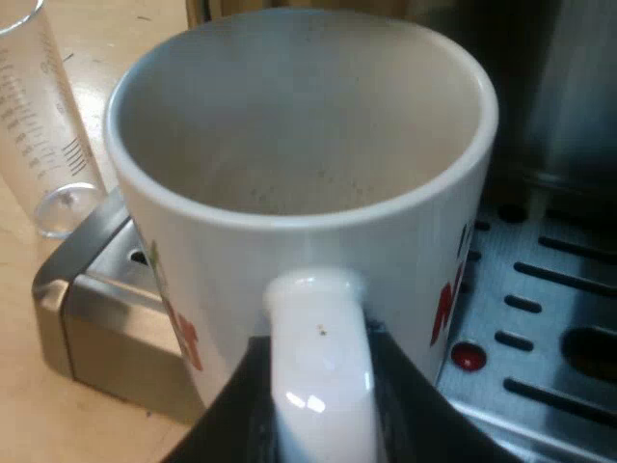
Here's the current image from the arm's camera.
<question>Is the spot at pixel <94, 79> more in the foreground than the tray near <541, 318>?
[A] Yes
[B] No</question>
<answer>B</answer>
<question>Is the empty mug near <289, 146> more in the foreground than the handle near <322, 366>?
[A] Yes
[B] No</question>
<answer>B</answer>
<question>Is the spot at pixel <459, 323> more in the foreground than the spot at pixel <395, 254>?
[A] No
[B] Yes</question>
<answer>A</answer>
<question>Is the spot at pixel <492, 179> more in the foreground than the spot at pixel <138, 46>?
[A] No
[B] Yes</question>
<answer>B</answer>
<question>Guess how far the spot at pixel <398, 416> is from the lens.
[A] 14.3 cm
[B] 7.9 cm</question>
<answer>B</answer>
<question>distance from camera to the spot at pixel <362, 398>?
[A] 8.5 cm
[B] 3.4 cm
[C] 5.3 cm</question>
<answer>A</answer>
<question>how far the handle near <322, 366> from the tray near <541, 318>
[A] 1.8 cm
[B] 3.5 cm
[C] 13.2 cm
[D] 6.8 cm</question>
<answer>C</answer>
